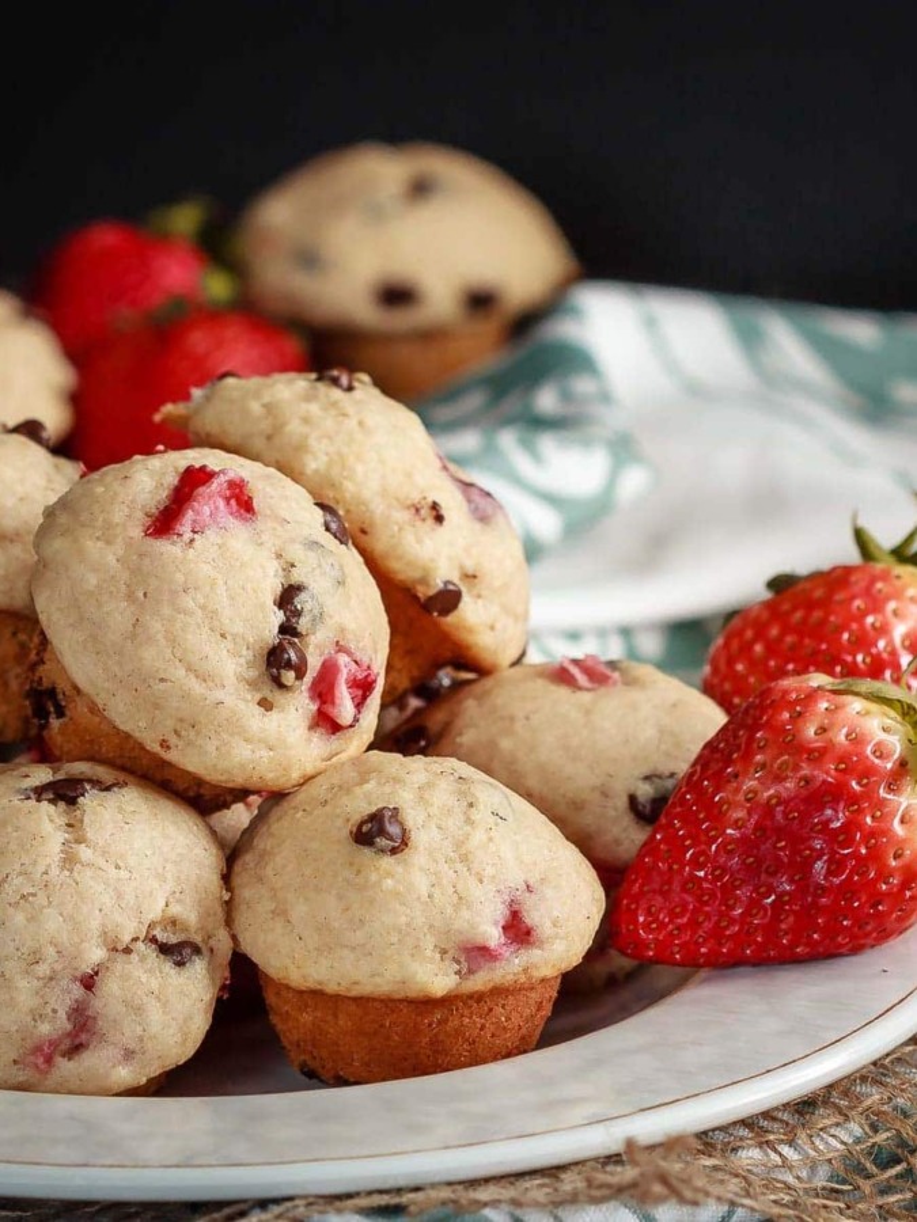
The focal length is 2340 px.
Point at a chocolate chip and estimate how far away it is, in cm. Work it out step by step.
Pixel: (71, 789)
Edges: (25, 794), (122, 784)
Size in the image = sqrt((122 - 25)^2 + (794 - 784)^2) = 98 px
Actual size: about 1.1 cm
Depth = focal length * actual size / size in the image = 2340 * 1.1 / 98 = 26.3 cm
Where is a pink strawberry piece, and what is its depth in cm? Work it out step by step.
Pixel: (203, 504)
Edges: (144, 531), (247, 486)
Size in the image = sqrt((247 - 144)^2 + (531 - 486)^2) = 112 px
Actual size: about 1.3 cm
Depth = focal length * actual size / size in the image = 2340 * 1.3 / 112 = 27.2 cm
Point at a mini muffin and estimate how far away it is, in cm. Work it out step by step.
Pixel: (409, 917)
Edges: (230, 917), (597, 919)
Size in the image = sqrt((597 - 230)^2 + (919 - 917)^2) = 367 px
Actual size: about 4.2 cm
Depth = focal length * actual size / size in the image = 2340 * 4.2 / 367 = 26.8 cm
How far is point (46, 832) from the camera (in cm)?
26.4
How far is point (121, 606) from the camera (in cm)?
26.5
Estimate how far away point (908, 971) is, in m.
0.276
